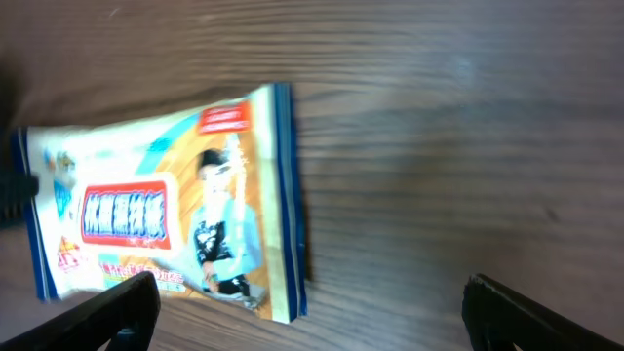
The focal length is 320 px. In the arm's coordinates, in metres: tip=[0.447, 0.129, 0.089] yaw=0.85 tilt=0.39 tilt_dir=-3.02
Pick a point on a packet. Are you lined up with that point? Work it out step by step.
Packet: at (168, 199)
Going straight down, the gripper lands at: (358, 207)
Gap right in the image: about -0.102 m
Gap up in the image: about 0.006 m
Image right, in the arm's axes = (cos(yaw), sin(yaw)) = (cos(0.85), sin(0.85)) = (0.660, 0.751)
Image up, in the arm's axes = (-sin(yaw), cos(yaw)) = (-0.751, 0.660)
Move = gap right * image right + gap up * image up = -0.102 * (0.660, 0.751) + 0.006 * (-0.751, 0.660) = (-0.072, -0.073) m
New position = tip + move = (0.447, 0.129) + (-0.072, -0.073) = (0.375, 0.056) m
Distance to move = sqrt((-0.072)^2 + (-0.073)^2) = 0.103 m
Lined up (within 0.02 m)? 0.103 >= 0.02, so no
